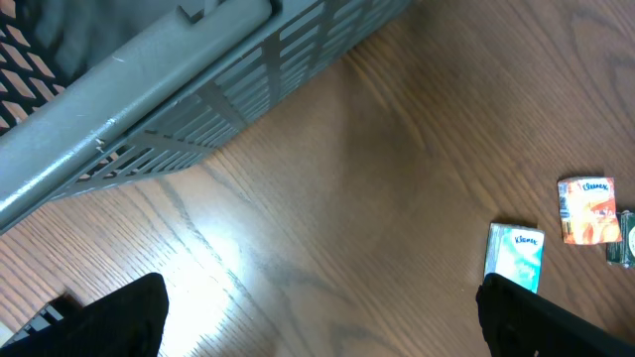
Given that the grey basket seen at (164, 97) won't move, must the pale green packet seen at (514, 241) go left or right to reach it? Left.
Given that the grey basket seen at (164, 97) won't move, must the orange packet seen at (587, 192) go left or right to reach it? Left.
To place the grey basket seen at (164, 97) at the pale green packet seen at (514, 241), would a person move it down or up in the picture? Down.
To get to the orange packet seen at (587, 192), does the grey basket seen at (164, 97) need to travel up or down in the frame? Down.
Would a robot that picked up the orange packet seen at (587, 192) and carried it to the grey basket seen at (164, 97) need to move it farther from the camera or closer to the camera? Closer.
